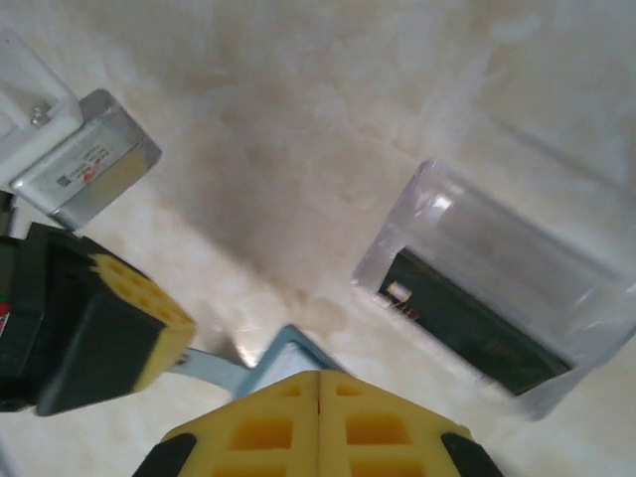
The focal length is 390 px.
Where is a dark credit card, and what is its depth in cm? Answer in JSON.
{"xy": [429, 298], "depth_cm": 18.4}
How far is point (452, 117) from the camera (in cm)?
22.8
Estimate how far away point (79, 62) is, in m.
0.337
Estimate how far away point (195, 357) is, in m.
0.251
